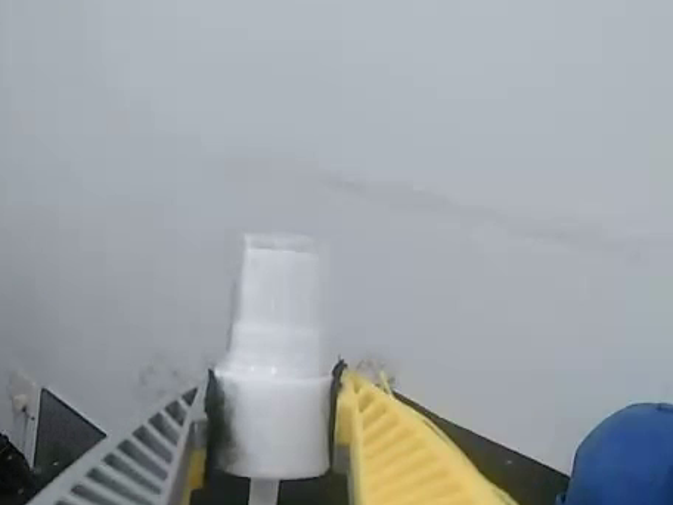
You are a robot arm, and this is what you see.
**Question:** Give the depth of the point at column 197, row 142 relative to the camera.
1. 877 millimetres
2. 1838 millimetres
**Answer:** 1

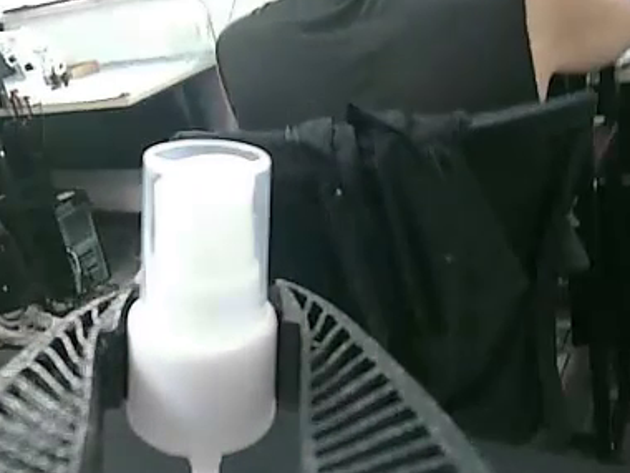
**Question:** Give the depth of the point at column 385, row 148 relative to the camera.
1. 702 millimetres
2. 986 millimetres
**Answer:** 1

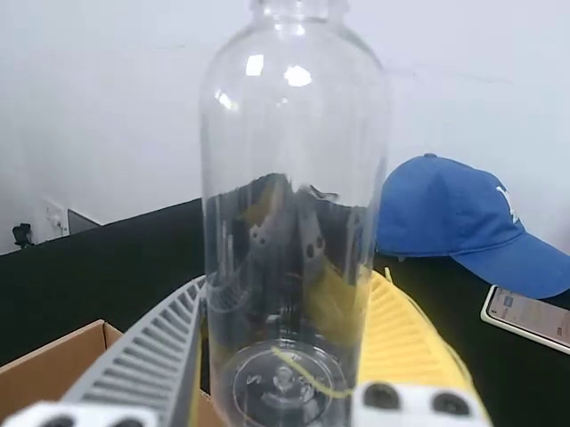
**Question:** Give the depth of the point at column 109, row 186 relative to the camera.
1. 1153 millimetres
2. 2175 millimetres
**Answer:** 1

